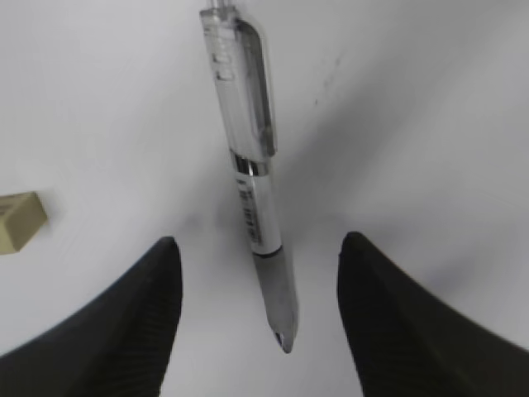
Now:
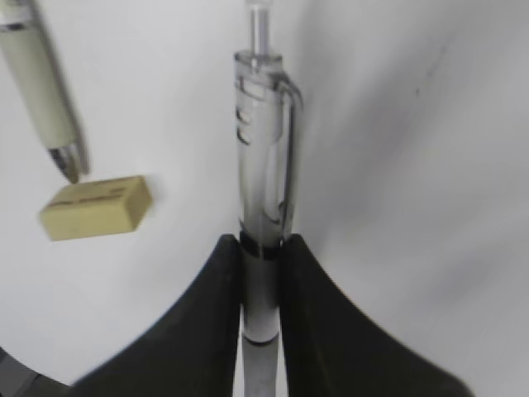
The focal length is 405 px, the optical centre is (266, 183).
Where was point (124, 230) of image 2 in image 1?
[5, 251]
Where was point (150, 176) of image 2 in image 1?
[44, 192]
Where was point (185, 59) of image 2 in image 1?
[71, 65]
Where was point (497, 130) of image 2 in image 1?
[398, 142]
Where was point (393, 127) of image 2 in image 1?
[297, 139]
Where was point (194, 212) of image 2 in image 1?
[96, 231]
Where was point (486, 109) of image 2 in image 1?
[385, 121]
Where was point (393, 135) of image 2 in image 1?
[298, 147]
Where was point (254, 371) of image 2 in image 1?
moved
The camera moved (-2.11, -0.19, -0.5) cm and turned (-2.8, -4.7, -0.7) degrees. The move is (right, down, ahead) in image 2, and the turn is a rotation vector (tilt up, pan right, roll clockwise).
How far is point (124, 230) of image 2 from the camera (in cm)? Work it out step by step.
Match in image 1: (5, 251)
Lens distortion: small
With the camera's turn undone = (5, 251) rotated by (2.8, 4.7, 0.7) degrees = (51, 225)
Shift in x = 51 - 124 = -73 px
Pixels from centre = 51 - 266 = -215 px
Depth = (focal length * move right - pixels from centre * move ahead) / shift = (405 * (-2.11) - (-215) * (-0.5)) / (-73) = (-854.55 - 107.5) / (-73) = -962.05 / (-73) = 13.2 cm
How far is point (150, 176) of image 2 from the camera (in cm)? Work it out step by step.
Match in image 1: (44, 192)
Lens distortion: small
With the camera's turn undone = (44, 192) rotated by (2.8, 4.7, 0.7) degrees = (85, 170)
Shift in x = 85 - 150 = -65 px
Pixels from centre = 85 - 266 = -181 px
Depth = (focal length * move right - pixels from centre * move ahead) / shift = (405 * (-2.11) - (-181) * (-0.5)) / (-65) = (-854.55 - 90.5) / (-65) = -945.05 / (-65) = 14.5 cm
